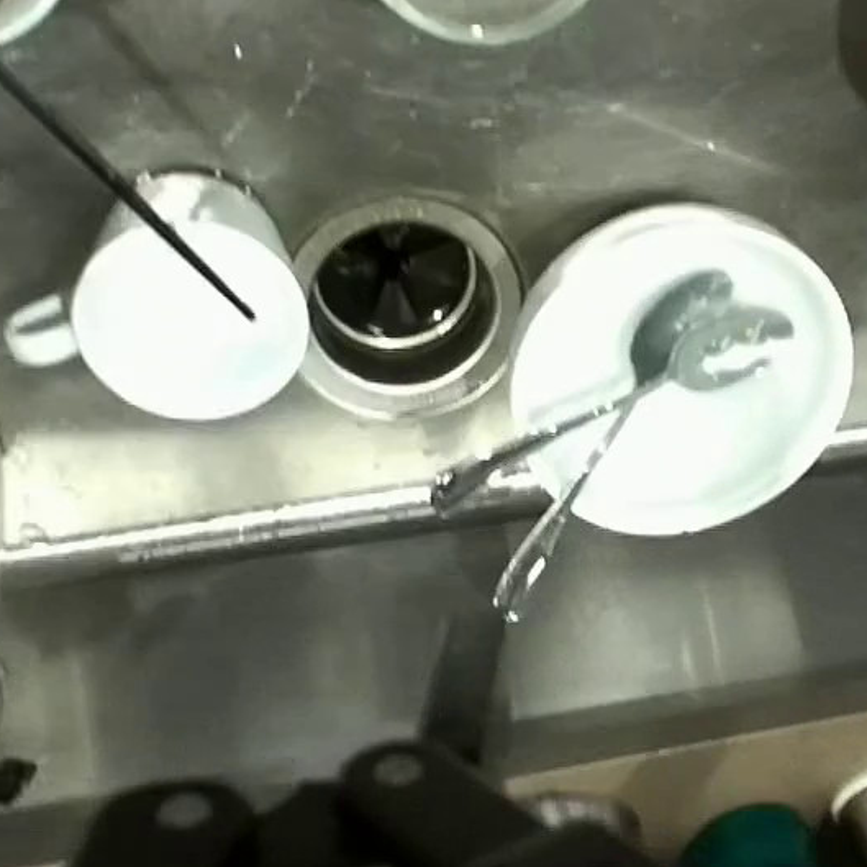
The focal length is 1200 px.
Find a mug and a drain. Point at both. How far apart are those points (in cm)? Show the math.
Mug: pixel (194, 366), depth ≈ 53.9 cm
Drain: pixel (405, 267), depth ≈ 62.2 cm
Offset across the image ≈ 10.2 cm
Depth offset = 62.2 − 53.9 = 8.3 cm
Total distance = √(offset across the image² + depth offset²) = √(10.2² + 8.3²) = 13.2 cm
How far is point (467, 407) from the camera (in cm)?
66.0
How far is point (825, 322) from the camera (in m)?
0.620
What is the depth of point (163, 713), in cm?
56.7
